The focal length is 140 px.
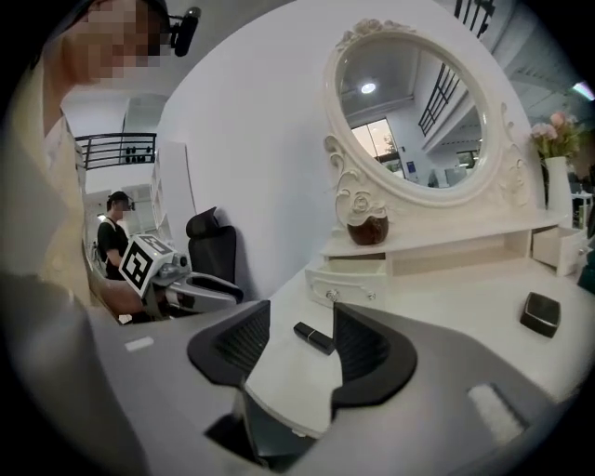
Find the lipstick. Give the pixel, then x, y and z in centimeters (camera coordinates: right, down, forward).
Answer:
(315, 337), at (2.3, 15.4, 18.2)

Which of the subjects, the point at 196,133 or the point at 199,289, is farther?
the point at 196,133

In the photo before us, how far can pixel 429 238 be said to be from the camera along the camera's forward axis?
242 millimetres

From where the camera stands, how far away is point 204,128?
0.80 metres

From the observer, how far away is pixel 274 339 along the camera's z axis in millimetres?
214

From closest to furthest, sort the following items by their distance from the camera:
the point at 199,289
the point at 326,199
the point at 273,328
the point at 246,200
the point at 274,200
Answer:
the point at 199,289 → the point at 273,328 → the point at 326,199 → the point at 274,200 → the point at 246,200

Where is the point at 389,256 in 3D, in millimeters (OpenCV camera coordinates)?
(210, 51, 298)

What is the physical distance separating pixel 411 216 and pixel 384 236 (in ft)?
0.43

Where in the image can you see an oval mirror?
(413, 117)

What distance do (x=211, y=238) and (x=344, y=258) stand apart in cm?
83.3

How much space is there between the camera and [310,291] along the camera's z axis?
1.002ft

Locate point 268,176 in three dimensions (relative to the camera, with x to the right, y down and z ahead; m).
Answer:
(-0.144, -0.263, 0.593)

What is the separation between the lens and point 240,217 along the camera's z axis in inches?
29.69

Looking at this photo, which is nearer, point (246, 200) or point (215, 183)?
point (246, 200)

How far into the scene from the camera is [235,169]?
69.7 centimetres

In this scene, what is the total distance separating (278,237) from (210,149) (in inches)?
32.35

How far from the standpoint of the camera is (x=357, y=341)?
0.06m

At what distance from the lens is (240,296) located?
21.9cm

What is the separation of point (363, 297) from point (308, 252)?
1.214 feet
